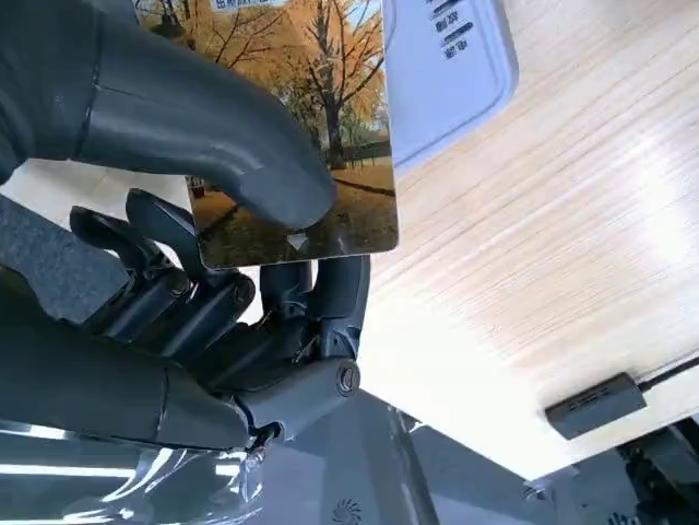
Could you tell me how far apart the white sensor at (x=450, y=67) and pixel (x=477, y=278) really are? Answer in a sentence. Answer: A string stretched from the white sensor at (x=450, y=67) to pixel (x=477, y=278) would measure 5.6 in.
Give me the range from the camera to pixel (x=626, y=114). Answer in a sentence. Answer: The z-distance from the camera to pixel (x=626, y=114) is 8.0 in.
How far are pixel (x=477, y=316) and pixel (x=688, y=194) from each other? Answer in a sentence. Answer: The vector from pixel (x=477, y=316) to pixel (x=688, y=194) has a length of 4.9 in.
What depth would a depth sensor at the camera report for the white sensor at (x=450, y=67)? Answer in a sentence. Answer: The scene depth at the white sensor at (x=450, y=67) is 5.5 in.
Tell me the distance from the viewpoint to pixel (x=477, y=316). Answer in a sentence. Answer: The z-distance from the camera to pixel (x=477, y=316) is 11.4 in.
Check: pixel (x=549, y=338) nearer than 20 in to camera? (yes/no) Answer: yes
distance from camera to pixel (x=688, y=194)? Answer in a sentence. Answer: Pixel (x=688, y=194) sits 10.0 in from the camera.
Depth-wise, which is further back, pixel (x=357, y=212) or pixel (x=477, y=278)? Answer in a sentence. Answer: In terms of distance to the camera, between pixel (x=357, y=212) and pixel (x=477, y=278) the larger belongs to pixel (x=477, y=278).
